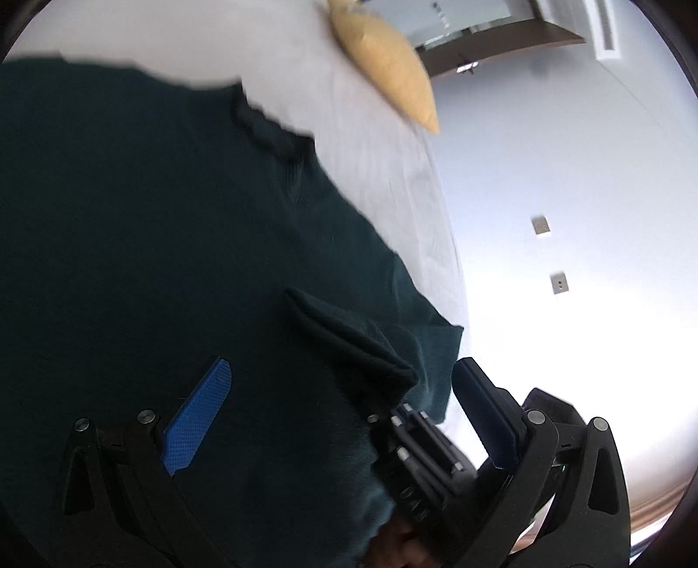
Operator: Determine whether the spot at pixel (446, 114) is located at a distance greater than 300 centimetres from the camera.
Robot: No.
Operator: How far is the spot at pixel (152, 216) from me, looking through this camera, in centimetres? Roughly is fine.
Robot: Around 13 centimetres.
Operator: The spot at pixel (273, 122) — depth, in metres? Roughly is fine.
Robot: Around 0.24 metres.
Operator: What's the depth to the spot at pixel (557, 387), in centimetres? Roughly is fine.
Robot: Around 106 centimetres.
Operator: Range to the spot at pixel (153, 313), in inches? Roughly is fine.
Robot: Around 5 inches.
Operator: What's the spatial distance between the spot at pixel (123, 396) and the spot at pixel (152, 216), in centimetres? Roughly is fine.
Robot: Around 10 centimetres.
